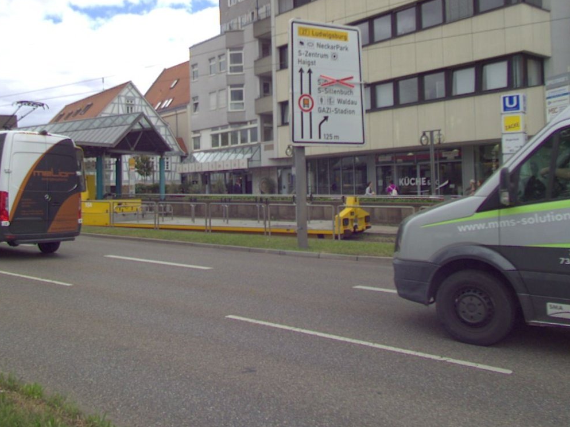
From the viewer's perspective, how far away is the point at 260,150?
141 ft

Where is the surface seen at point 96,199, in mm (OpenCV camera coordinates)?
(-3862, -255, 11414)

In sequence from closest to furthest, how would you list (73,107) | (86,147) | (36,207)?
(36,207)
(86,147)
(73,107)

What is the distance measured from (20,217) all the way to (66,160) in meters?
1.40

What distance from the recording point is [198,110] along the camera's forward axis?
4905cm

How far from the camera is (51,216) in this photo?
10418mm

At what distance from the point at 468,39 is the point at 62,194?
2387 cm

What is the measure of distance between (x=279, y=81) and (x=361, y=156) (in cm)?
768

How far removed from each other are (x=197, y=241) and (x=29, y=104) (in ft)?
43.1

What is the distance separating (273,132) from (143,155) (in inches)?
470

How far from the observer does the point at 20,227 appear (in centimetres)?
1021

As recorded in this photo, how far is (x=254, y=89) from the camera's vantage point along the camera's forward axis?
43214 mm

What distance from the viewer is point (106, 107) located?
2124 inches

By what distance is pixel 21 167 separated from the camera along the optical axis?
10.2 m

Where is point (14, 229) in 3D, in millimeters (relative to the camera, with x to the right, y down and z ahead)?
(-5060, 308, 10249)

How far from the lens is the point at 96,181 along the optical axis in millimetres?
11383

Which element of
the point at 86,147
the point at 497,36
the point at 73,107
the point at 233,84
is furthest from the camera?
the point at 73,107

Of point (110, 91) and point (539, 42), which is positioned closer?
point (539, 42)

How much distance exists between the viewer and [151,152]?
105 ft

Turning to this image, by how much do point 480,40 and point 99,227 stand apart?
75.9ft

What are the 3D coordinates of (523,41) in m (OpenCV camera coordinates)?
(10.73, -7.62, 26.99)

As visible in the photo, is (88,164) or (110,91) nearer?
(88,164)
